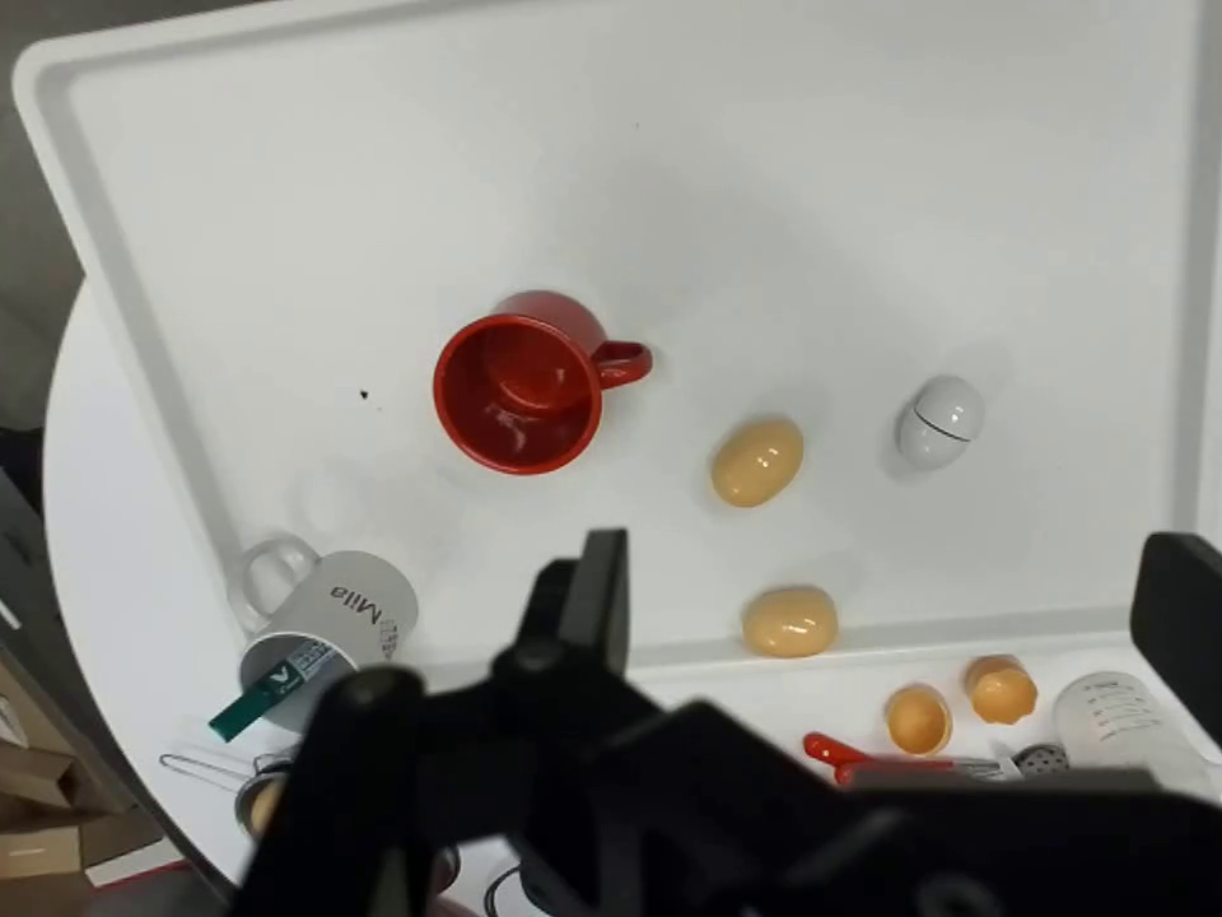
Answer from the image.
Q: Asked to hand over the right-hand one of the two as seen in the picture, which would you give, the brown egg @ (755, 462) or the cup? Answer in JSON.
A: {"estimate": "the brown egg"}
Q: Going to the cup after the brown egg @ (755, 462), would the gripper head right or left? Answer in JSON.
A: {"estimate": "left"}
